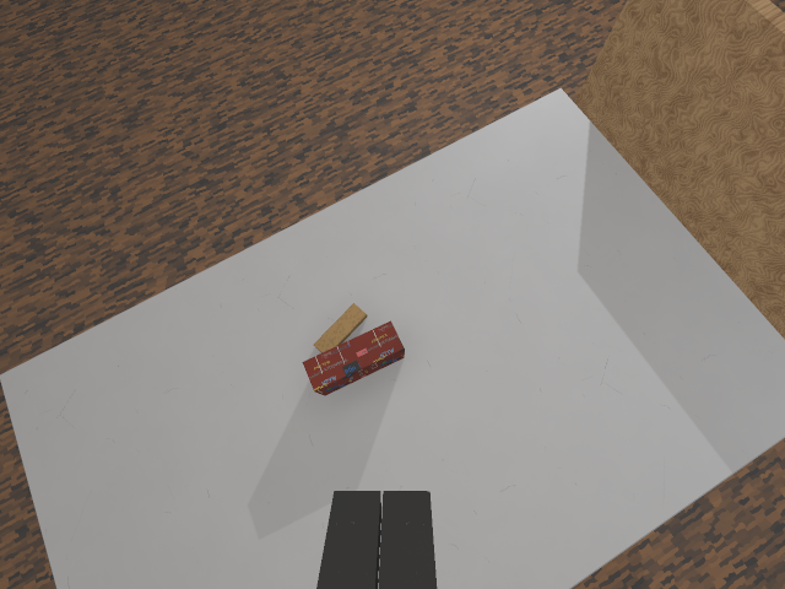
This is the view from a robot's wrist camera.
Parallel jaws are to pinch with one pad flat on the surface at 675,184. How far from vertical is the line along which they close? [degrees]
90°
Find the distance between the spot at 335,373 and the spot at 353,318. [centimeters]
8.7 centimetres
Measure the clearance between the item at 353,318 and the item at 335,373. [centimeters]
0.5 centimetres
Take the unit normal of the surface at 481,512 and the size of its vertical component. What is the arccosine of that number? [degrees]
0°
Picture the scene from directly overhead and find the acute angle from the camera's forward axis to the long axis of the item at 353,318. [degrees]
47°
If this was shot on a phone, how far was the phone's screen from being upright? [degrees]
72°
